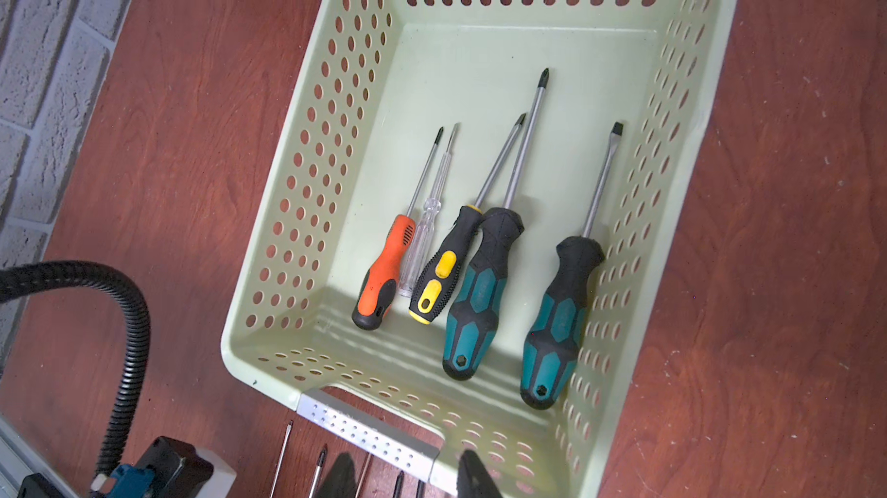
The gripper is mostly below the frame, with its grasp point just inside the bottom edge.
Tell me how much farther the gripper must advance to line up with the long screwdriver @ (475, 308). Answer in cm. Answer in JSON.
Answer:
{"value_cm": 11.8}
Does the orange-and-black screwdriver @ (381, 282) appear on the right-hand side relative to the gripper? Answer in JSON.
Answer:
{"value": false}
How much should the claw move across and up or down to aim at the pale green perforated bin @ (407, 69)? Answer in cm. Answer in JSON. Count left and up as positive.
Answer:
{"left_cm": 0.8, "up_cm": 11.8}
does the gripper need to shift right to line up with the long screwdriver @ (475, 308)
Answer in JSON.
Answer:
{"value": true}
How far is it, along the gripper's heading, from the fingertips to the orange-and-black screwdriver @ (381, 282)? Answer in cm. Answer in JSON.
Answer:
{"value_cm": 15.0}
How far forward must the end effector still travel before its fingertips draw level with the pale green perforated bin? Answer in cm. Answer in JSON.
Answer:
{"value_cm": 25.8}
